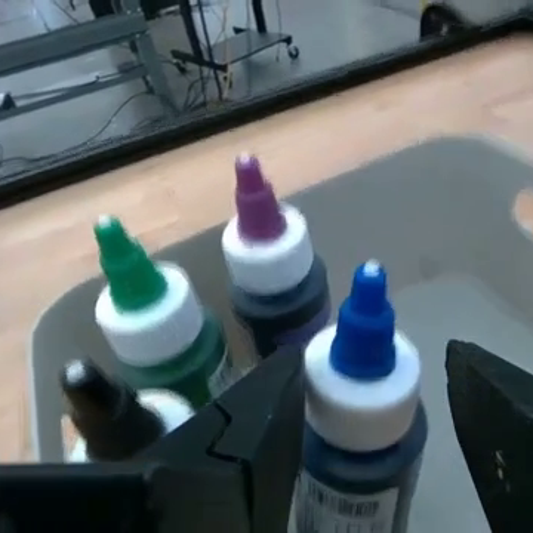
Q: Is the food coloring bottle at (280, 296) off the gripper's direction of travel by a distance of at most 4 centimeters? (Y/N)
A: Y.
Q: For a robot that picked up the blue-tipped bottle at (364, 430), which way would it carry it to reach the food coloring bottle at (280, 296), left or right in the frame?
A: Left.
Q: With respect to the food coloring bottle at (280, 296), does the blue-tipped bottle at (364, 430) appear down or up in the frame?
A: Down.
Q: is the blue-tipped bottle at (364, 430) closer to the camera than the food coloring bottle at (280, 296) or farther? one word please
A: Closer.
